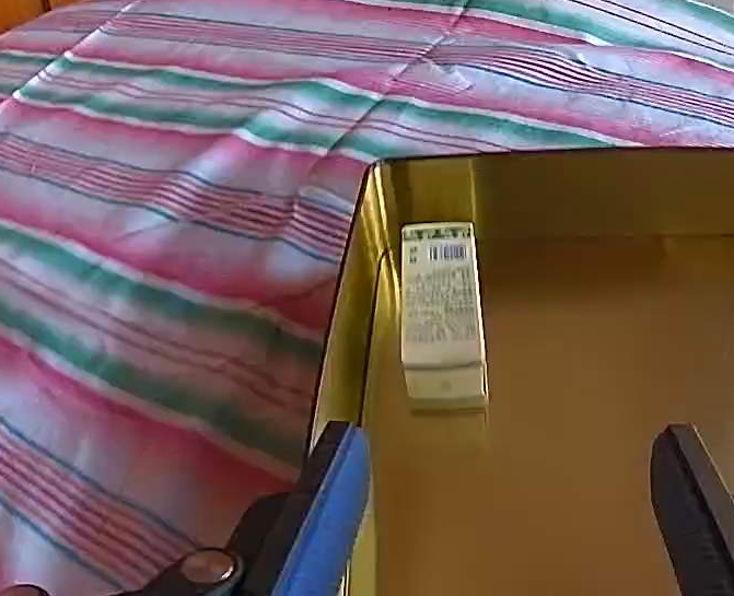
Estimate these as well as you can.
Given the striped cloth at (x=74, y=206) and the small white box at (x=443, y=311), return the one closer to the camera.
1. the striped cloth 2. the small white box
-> 2. the small white box
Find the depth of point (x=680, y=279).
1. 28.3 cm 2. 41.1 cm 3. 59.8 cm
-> 1. 28.3 cm
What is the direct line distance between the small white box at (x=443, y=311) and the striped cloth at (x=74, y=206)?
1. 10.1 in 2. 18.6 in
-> 1. 10.1 in
